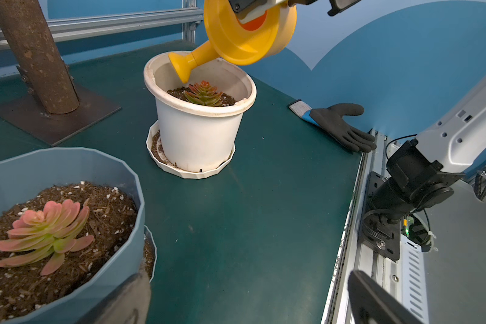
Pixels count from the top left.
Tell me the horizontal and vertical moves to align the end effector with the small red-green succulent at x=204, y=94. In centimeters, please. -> 7.0 cm to the left; 2.8 cm up
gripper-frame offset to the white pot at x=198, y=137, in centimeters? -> 7.4 cm to the left; 2.2 cm down; 21.9 cm forward
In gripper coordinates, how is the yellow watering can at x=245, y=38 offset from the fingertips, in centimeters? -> 0.5 cm to the left; 9.7 cm up; 21.5 cm forward
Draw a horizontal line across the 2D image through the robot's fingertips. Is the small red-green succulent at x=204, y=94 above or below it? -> Above
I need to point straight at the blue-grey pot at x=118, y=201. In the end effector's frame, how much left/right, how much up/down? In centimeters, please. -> 13.8 cm to the left; 4.7 cm down
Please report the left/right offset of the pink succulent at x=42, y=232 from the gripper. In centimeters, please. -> 16.8 cm to the left
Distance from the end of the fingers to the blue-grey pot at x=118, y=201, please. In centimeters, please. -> Approx. 18.4 cm
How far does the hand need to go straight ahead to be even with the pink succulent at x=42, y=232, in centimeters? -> Approx. 6.1 cm
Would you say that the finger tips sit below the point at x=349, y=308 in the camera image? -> Nope
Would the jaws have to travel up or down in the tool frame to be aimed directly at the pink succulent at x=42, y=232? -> Down
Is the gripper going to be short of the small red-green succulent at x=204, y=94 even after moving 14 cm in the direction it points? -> Yep
